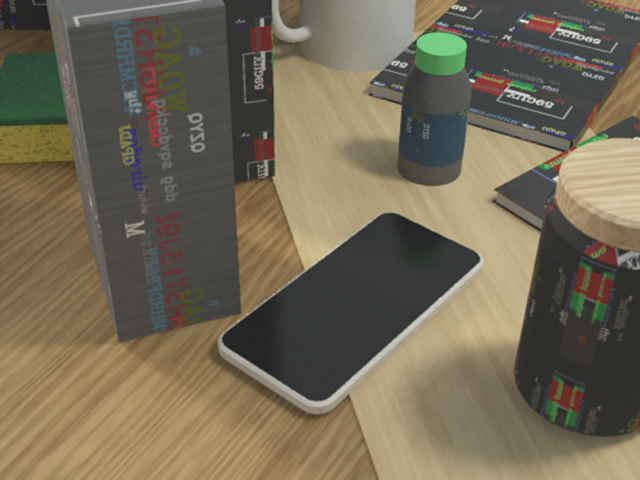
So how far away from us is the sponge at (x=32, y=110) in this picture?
0.619 m
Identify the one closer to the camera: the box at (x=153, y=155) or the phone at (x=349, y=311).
The box
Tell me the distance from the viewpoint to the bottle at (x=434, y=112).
0.583 m
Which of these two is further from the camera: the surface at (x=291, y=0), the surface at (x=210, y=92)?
The surface at (x=291, y=0)
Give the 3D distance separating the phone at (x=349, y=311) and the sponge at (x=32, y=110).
0.260 m
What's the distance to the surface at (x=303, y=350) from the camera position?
0.488 m
